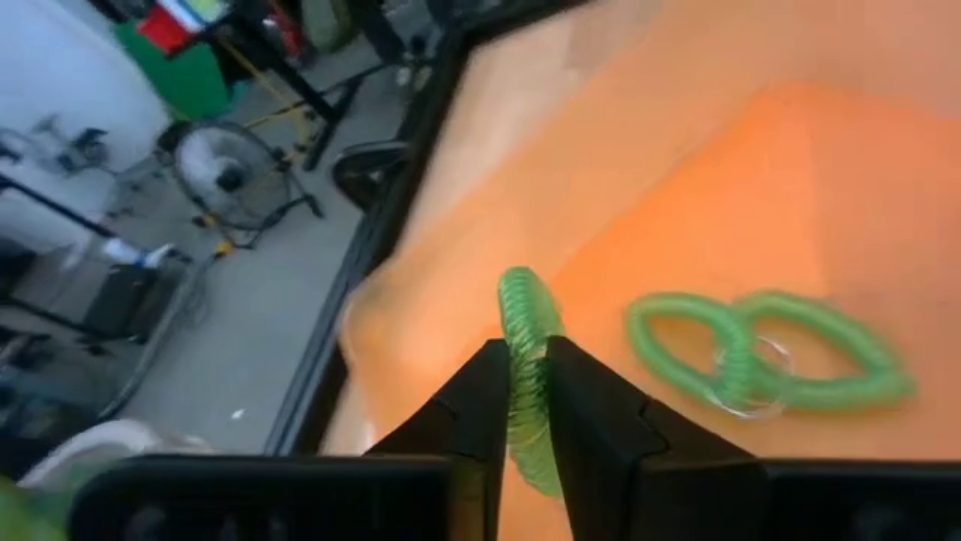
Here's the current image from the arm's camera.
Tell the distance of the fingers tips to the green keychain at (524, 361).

~9 millimetres.

